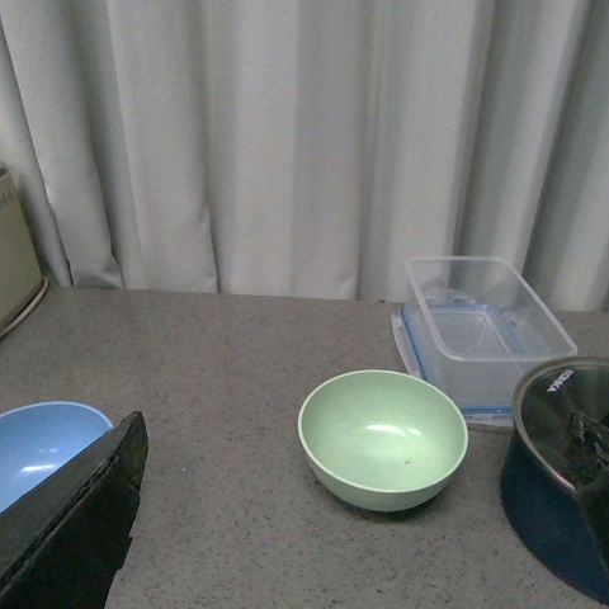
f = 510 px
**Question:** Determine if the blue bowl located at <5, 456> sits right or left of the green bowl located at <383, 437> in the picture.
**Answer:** Left

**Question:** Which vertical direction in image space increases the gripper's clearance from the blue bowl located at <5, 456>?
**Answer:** Up

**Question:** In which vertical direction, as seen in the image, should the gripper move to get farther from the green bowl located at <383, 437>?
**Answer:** Up

